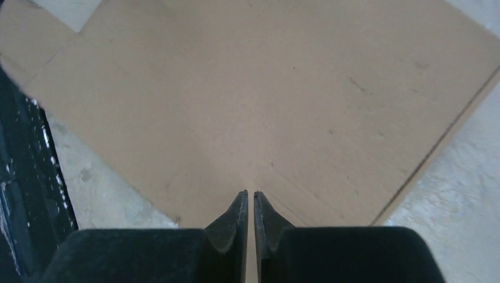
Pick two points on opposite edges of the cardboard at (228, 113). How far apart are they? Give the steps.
True size ≈ 28.9 cm
Edges: (53, 113), (463, 113)
Size in pixels = 463 - 53 = 410 px
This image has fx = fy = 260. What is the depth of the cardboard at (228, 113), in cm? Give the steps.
Depth = focal length × true size / size in pixels = 260 × 28.9 / 410 = 18.3 cm
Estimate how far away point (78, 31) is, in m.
0.191
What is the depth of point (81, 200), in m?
0.253
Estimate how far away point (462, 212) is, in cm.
22.5
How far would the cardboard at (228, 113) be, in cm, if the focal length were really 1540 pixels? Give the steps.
Depth = focal length × true size / size in pixels = 1540 × 28.9 / 410 = 108.6 cm
